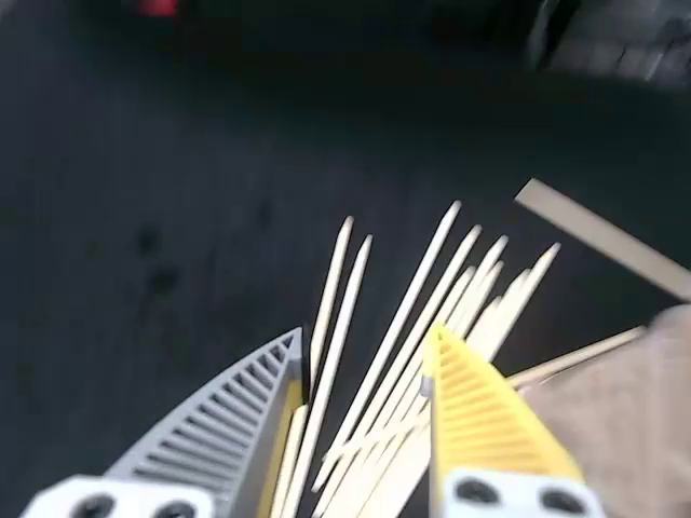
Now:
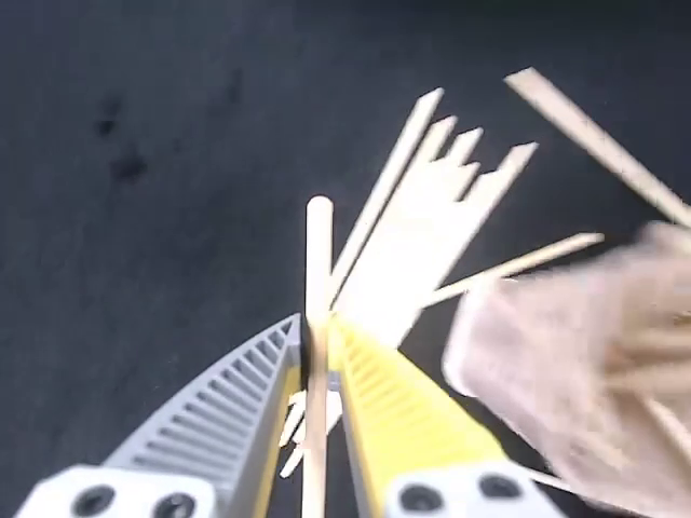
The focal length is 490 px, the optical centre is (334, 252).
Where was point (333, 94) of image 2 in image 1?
[356, 210]
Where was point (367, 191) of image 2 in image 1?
[393, 298]
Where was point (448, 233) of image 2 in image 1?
[479, 338]
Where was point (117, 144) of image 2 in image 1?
[153, 261]
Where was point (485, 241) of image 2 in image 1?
[518, 345]
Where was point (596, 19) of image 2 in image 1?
[595, 137]
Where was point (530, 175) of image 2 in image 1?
[555, 278]
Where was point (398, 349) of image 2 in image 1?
hidden
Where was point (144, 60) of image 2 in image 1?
[184, 188]
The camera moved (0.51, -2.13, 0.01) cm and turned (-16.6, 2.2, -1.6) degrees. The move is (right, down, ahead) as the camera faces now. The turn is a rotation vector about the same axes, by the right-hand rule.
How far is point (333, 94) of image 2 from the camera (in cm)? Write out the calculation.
Same point in image 1: (356, 210)
Lens distortion: small
With the camera's turn undone = (356, 210) rotated by (16.6, -2.2, 1.6) degrees = (341, 60)
Parallax in y = 60 - 94 = -34 px
Pixels from centre = 60 - 252 = -192 px
Depth = (focal length * move down - pixels from centre * move ahead) / parallax = (490 * (-2.13) - (-192) * 0.01) / (-34) = (-1043.7 - (-1.92)) / (-34) = -1041.78 / (-34) = 30.6 cm
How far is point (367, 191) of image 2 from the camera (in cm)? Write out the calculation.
Same point in image 1: (393, 298)
Lens distortion: small
With the camera's turn undone = (393, 298) rotated by (16.6, -2.2, 1.6) degrees = (375, 156)
Parallax in y = 156 - 191 = -35 px
Pixels from centre = 156 - 252 = -96 px
Depth = (focal length * move down - pixels from centre * move ahead) / parallax = (490 * (-2.13) - (-96) * 0.01) / (-35) = (-1043.7 - (-0.96)) / (-35) = -1042.74 / (-35) = 29.8 cm
